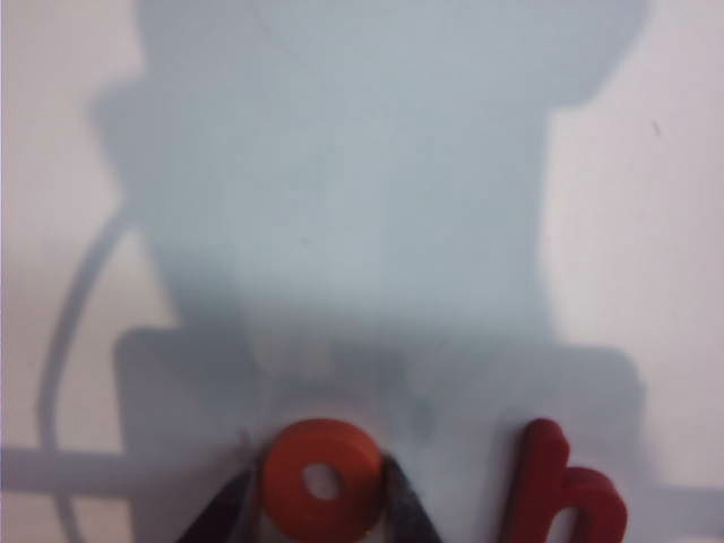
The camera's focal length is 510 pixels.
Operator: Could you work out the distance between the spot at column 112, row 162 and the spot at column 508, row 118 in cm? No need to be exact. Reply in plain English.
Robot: A string stretched from the spot at column 112, row 162 to the spot at column 508, row 118 would measure 7 centimetres.
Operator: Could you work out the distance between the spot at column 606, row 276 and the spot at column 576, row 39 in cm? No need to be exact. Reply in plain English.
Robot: A string stretched from the spot at column 606, row 276 to the spot at column 576, row 39 would measure 4 centimetres.
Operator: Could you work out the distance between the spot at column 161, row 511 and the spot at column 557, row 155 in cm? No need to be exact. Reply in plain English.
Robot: A string stretched from the spot at column 161, row 511 to the spot at column 557, row 155 would measure 10 centimetres.
